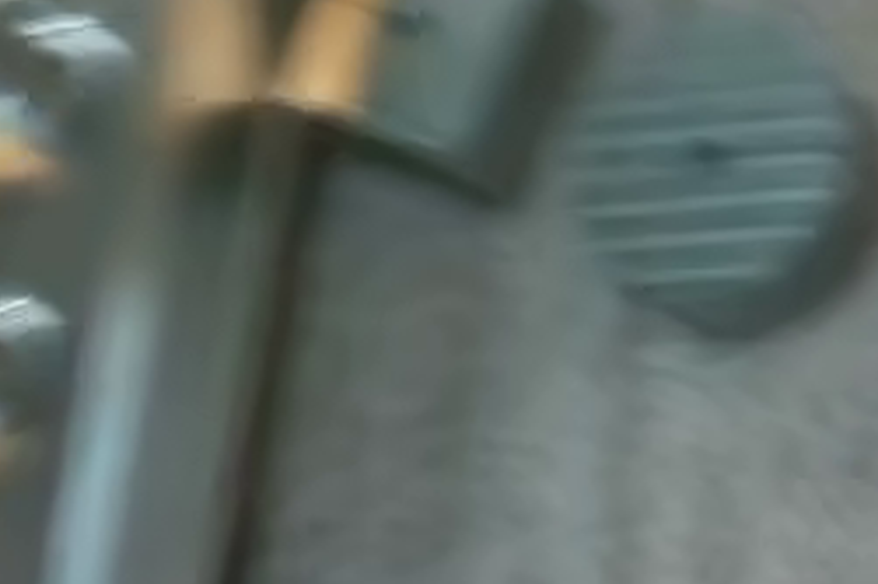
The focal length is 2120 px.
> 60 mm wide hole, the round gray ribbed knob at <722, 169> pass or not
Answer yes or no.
Yes.
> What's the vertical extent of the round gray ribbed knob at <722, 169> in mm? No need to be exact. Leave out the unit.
28
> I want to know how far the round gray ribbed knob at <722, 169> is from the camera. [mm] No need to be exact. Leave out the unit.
349
